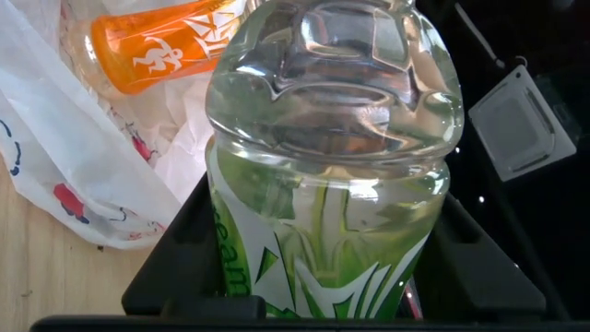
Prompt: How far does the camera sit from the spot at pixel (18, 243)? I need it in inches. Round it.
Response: About 6 inches from the camera.

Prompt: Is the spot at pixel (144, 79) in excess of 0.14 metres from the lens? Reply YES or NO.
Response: YES

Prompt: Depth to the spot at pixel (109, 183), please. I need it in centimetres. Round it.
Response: Maybe 19 centimetres.

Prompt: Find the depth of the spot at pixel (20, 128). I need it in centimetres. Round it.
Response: The spot at pixel (20, 128) sits about 15 centimetres away.

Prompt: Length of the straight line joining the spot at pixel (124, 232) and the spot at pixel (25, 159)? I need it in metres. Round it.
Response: It's about 0.08 metres.

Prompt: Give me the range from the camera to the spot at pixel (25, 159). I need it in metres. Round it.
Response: I'd say 0.15 metres.

